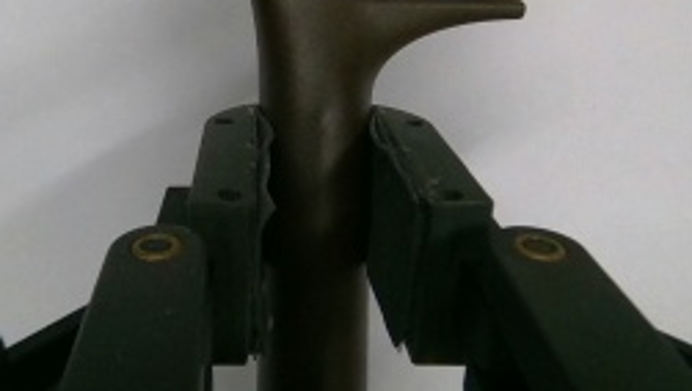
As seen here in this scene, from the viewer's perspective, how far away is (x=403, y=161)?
0.09m

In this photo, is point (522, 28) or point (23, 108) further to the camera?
point (522, 28)

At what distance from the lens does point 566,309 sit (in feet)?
0.21

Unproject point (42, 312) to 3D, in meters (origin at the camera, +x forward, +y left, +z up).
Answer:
(0.125, 0.066, -0.026)

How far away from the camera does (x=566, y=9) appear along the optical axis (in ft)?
0.52

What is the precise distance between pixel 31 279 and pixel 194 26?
7.0 cm

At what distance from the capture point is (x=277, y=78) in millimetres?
95

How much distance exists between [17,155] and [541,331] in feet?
0.39

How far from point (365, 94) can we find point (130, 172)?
6.4 centimetres

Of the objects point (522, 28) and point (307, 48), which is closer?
point (307, 48)

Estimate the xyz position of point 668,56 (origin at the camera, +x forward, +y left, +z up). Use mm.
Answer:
(159, -81, 36)

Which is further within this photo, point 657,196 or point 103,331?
point 657,196

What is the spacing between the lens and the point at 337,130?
0.10m

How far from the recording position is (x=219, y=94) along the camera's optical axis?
0.458ft

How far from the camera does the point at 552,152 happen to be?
150 mm

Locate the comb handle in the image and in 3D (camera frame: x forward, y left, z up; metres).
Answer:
(315, 103), at (0.094, 0.005, 0.015)

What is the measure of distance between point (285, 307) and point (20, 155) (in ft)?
0.26

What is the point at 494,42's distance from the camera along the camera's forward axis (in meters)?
0.15
